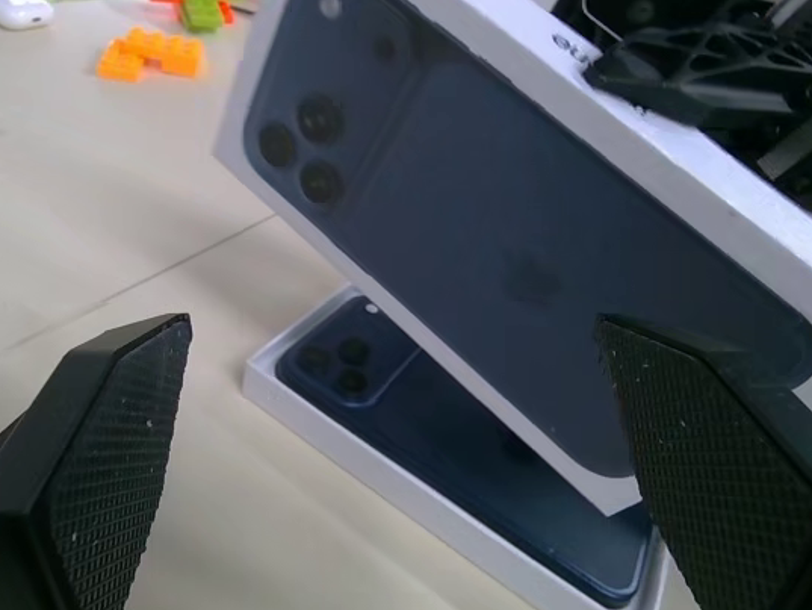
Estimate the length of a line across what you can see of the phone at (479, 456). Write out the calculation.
Real size ≈ 15.5 cm
Opposite edges: (311, 330), (640, 578)
Size in the image = √((640 − 311)² + (578 − 330)²) = 412 px
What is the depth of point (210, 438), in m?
0.227
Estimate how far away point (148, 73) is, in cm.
47.1
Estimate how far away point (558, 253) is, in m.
0.150
